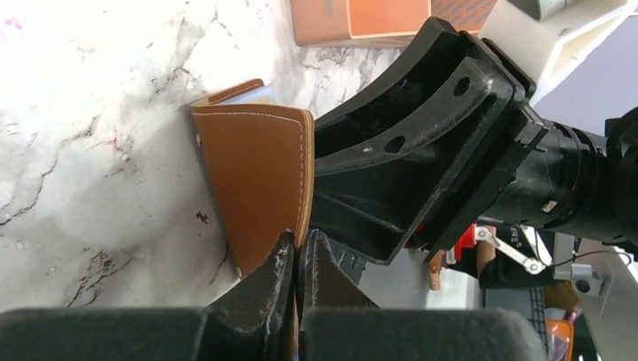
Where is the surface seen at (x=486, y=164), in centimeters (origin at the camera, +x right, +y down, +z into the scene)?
(6.8, -0.6, 15.6)

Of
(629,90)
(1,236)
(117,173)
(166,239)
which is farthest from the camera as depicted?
(629,90)

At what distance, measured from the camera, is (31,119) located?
121 mm

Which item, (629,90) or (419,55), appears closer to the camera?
(419,55)

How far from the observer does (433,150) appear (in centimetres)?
15.8

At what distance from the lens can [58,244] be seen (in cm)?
12.8

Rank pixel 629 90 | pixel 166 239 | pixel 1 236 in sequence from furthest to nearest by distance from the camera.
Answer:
pixel 629 90, pixel 166 239, pixel 1 236

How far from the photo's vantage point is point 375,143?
164mm

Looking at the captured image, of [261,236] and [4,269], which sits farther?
[261,236]

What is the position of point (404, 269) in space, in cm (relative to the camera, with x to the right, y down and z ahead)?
(14.7, 15.3, 66.1)

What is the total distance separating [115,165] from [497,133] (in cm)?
14.7

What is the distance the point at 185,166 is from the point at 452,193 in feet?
0.407

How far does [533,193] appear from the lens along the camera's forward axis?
17.7 cm

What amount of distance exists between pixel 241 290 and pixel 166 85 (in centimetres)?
12.0

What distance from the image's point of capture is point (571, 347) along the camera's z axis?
220.5cm

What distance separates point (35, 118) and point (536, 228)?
222 millimetres

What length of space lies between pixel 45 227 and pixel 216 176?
7.3cm

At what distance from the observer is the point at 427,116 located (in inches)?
6.02

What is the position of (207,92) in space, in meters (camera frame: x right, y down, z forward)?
(-0.057, -0.045, 0.198)

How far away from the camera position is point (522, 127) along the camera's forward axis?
137 millimetres

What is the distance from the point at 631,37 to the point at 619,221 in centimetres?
51.2

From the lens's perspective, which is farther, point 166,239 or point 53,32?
point 166,239

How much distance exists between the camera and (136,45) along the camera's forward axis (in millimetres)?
157
